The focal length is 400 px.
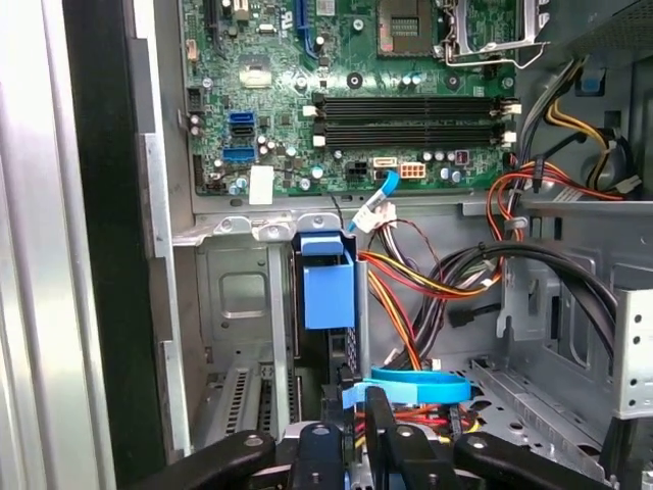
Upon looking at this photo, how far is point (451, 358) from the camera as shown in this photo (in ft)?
1.153

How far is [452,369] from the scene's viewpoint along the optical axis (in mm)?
349

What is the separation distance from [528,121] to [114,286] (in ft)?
1.023

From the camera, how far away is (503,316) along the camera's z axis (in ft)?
0.952

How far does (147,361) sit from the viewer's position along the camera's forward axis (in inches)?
5.85

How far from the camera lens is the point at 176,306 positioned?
15.5 cm

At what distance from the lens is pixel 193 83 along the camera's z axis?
11.28 inches

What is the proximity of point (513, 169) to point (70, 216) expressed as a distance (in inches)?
11.70

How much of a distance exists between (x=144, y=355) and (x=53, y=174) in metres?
0.071

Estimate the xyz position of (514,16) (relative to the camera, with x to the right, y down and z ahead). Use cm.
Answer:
(14.4, -17.8, 30.5)

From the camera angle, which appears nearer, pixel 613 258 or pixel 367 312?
pixel 367 312

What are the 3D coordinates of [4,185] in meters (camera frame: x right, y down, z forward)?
(-0.108, -0.022, 0.134)

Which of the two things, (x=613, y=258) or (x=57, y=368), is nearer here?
(x=57, y=368)

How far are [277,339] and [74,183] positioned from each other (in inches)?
3.80

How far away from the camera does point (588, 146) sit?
0.335m

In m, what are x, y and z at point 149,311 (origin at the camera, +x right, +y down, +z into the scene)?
(-0.065, 0.023, 0.147)

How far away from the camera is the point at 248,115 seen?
0.290 m

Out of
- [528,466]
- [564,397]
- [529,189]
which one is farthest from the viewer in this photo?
[529,189]

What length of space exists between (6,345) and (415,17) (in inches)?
12.44

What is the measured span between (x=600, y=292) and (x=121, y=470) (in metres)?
0.253

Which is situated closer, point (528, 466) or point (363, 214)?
point (528, 466)

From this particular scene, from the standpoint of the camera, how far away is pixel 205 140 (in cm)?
29.1

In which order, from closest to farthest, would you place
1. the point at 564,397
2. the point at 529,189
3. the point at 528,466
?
the point at 528,466 < the point at 564,397 < the point at 529,189
